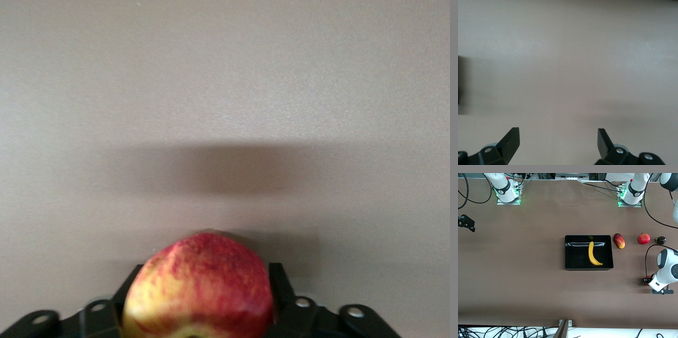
dist point <187, 252> to the apple at <201, 289> (m) = 0.019
measured distance point <109, 66> to point <189, 11> (m) = 0.053
3D distance between point <111, 191> and point <341, 64> (m) = 0.144
the apple at <201, 289> distance from viewpoint (m) = 0.110
point <276, 277> camera depth (m) = 0.137
point <189, 11> depth value (m) = 0.142
point <109, 66> camera distance (m) = 0.151
point <187, 252> depth (from camera) (m) = 0.123
